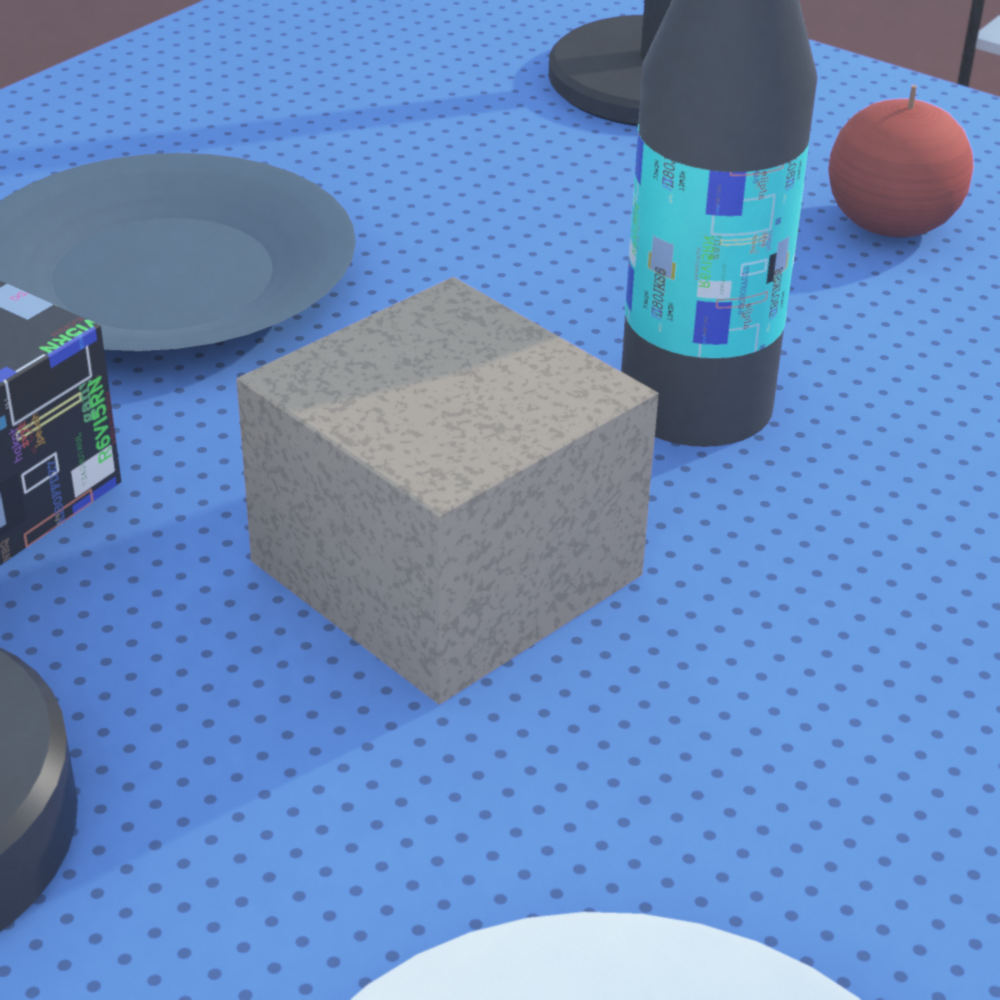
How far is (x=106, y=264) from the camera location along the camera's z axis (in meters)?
0.786

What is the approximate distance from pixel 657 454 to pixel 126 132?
1.144 feet

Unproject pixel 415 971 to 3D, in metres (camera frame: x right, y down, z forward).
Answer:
(-0.022, 0.122, 0.479)

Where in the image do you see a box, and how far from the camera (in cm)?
(446, 482), 54.9 cm

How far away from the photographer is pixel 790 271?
26.46 inches

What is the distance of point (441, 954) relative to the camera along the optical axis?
483mm

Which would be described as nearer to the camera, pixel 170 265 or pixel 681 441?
pixel 681 441

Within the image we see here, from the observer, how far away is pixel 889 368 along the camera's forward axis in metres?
0.742

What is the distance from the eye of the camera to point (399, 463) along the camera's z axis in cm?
55.6

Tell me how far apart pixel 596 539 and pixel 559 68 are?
0.394 m

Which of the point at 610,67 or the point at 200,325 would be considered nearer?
the point at 200,325

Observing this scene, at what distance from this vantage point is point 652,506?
66.8 centimetres

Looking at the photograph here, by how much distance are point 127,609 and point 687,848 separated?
0.206m

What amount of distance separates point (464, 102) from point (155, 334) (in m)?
0.261

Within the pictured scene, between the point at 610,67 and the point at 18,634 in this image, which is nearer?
the point at 18,634

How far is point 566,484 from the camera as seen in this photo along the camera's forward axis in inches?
22.71

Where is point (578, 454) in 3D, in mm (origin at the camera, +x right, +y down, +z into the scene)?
(24, -14, 574)

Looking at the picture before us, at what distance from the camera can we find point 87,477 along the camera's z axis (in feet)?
2.148
